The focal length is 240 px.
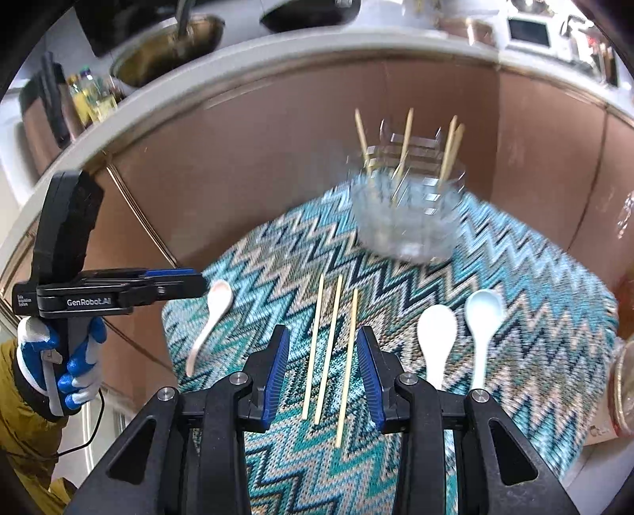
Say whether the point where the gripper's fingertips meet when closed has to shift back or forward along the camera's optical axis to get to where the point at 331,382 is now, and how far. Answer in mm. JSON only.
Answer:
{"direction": "forward", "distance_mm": 108}

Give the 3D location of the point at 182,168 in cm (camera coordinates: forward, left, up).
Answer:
(34.2, 23.9, 17.3)

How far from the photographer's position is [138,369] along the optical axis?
0.53 m

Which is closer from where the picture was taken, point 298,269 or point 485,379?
point 485,379

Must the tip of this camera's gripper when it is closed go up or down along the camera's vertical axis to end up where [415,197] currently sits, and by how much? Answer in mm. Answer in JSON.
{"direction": "up", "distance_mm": 119}

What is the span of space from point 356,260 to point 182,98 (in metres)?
0.38

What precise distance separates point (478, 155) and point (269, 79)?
0.77 meters

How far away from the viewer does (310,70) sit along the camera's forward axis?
1.094 feet

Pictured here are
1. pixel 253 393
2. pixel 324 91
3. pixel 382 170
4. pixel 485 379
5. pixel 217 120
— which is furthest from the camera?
pixel 324 91

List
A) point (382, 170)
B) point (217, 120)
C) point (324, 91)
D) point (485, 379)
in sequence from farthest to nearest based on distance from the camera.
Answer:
point (324, 91)
point (217, 120)
point (382, 170)
point (485, 379)

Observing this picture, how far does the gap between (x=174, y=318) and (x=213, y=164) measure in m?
0.27

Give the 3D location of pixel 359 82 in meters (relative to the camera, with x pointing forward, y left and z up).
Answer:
(0.385, -0.076, 0.380)

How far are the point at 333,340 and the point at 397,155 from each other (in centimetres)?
24.6

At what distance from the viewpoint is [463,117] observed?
556 millimetres

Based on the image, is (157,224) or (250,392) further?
(157,224)

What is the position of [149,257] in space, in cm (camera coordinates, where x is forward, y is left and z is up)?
(39.8, 34.3, 2.5)

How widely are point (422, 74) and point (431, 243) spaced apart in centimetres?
48.1

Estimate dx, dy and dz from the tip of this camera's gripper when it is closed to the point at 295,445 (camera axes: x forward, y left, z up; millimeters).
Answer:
(67, 28, -138)

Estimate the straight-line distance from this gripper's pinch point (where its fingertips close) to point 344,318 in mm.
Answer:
164

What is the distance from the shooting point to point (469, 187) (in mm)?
778

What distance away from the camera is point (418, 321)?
0.27 meters

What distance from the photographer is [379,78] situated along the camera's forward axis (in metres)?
0.39

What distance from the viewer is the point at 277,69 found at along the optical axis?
30.8cm

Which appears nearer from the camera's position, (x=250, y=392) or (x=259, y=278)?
(x=250, y=392)

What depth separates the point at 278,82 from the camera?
1.070 feet

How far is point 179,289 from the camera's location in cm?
15.9

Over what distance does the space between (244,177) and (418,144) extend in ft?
0.99
